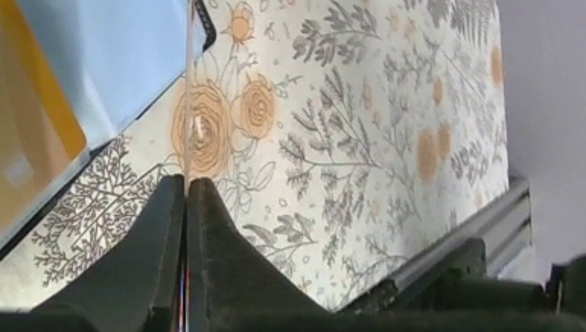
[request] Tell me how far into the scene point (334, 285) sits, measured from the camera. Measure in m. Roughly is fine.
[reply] Approximately 0.36 m.
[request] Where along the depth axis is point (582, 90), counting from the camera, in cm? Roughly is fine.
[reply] Approximately 69 cm.
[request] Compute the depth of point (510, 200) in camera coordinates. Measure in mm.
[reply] Approximately 678 mm.
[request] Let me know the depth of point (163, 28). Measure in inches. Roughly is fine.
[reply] Approximately 9 in.
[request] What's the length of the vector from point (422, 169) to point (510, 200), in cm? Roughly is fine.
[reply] Approximately 24 cm.
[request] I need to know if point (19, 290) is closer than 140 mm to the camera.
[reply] No.
